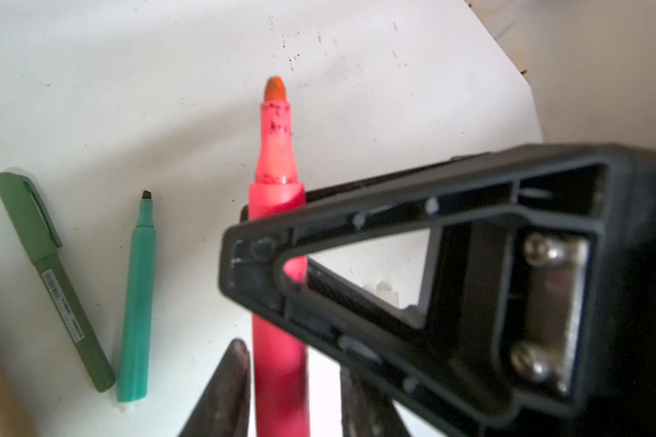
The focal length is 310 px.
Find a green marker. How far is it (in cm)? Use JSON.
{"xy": [36, 233], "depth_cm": 18.6}
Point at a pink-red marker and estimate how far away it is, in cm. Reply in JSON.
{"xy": [277, 190], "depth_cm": 8.2}
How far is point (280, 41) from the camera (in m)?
0.32
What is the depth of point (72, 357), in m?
0.18
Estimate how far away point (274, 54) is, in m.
0.31
